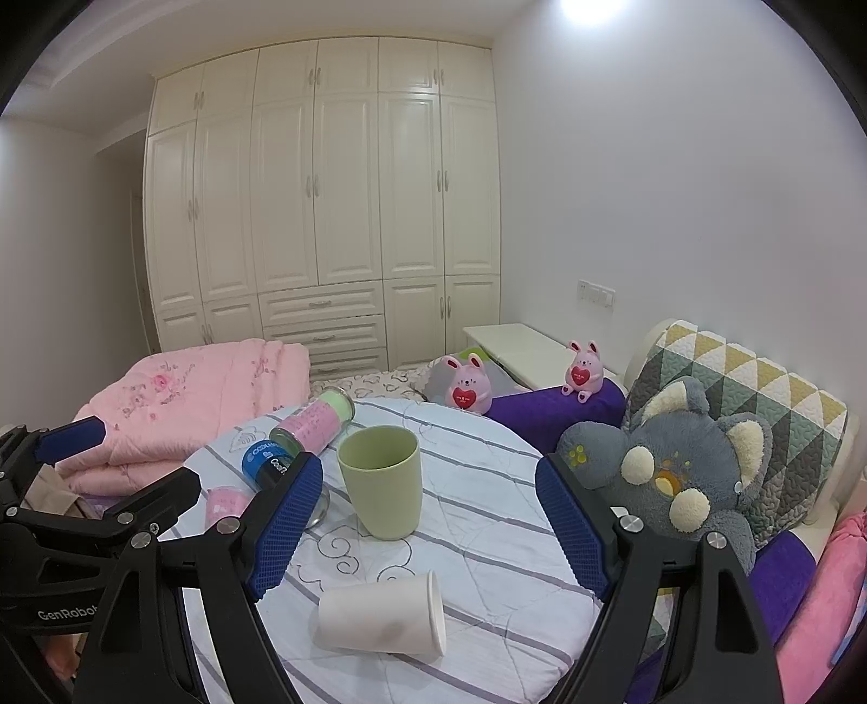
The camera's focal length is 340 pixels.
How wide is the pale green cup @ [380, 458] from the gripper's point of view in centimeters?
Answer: 6.9 centimetres
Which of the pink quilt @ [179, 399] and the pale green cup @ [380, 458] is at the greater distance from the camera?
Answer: the pink quilt
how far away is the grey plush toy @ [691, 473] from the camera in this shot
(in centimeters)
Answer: 50.8 centimetres
